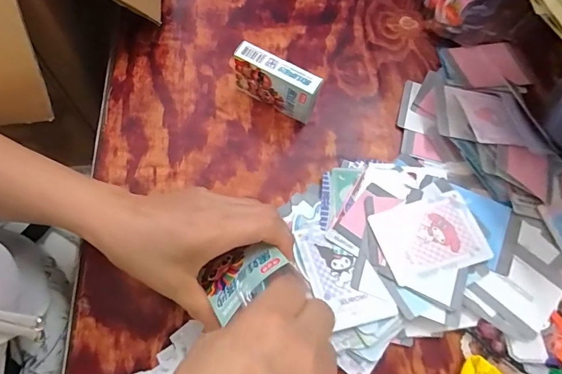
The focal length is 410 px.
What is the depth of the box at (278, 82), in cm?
43.3
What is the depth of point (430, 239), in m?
0.358
